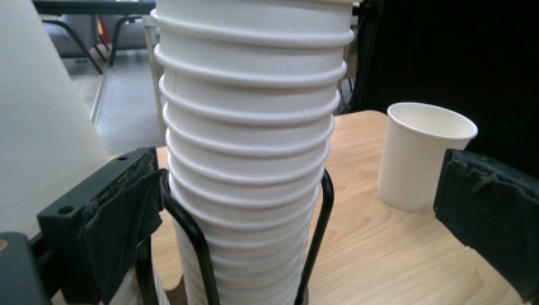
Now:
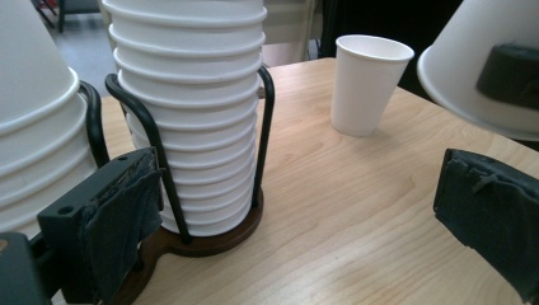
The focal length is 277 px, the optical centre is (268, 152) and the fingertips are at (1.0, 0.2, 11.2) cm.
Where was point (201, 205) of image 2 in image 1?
out of view
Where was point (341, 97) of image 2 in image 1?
[390, 170]
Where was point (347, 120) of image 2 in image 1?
[397, 193]
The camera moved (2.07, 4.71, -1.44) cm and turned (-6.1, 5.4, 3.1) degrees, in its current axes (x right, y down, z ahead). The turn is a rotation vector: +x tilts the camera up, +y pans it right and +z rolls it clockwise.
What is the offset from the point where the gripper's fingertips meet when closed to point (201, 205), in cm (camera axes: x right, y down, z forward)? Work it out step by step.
Match in image 1: out of view, so can't triangulate
Depth by eye ≈ 19.7 cm
Right of the camera = (x - centre x) × depth / focal length = (201 - 268) × 19.7 / 277 = -4.8 cm
Down from the camera = (y - centre y) × depth / focal length = (205 - 152) × 19.7 / 277 = 3.8 cm
From the fingertips = (right, down, depth) - fingertips = (-4.8, 3.8, 19.7) - (1.0, 0.2, 11.2) = (-5.8, 3.6, 8.5) cm
Between the fingers? no
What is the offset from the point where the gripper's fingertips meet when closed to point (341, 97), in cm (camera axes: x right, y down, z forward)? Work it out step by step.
Match in image 1: (390, 170)
Lens distortion: small
Corrected for the turn = (390, 170) rotated by (6.1, -5.4, -3.1) degrees = (360, 135)
Parallax in y = 135 - 97 = 38 px
Pixels from centre = 135 - 152 = -17 px
Depth = (focal length × move down - pixels from centre × move ahead) / parallax = (277 × 4.71 - (-17) × (-1.44)) / 38 = (1304.67 - 24.48) / 38 = 1280.19 / 38 = 33.7 cm
Right of the camera = (x - centre x) × depth / focal length = (341 - 268) × 33.7 / 277 = 8.9 cm
Down from the camera = (y - centre y) × depth / focal length = (97 - 152) × 33.7 / 277 = -6.7 cm
From the fingertips = (right, down, depth) - fingertips = (8.9, -6.7, 33.7) - (1.0, 0.2, 11.2) = (7.9, -6.9, 22.5) cm
Between the fingers? no
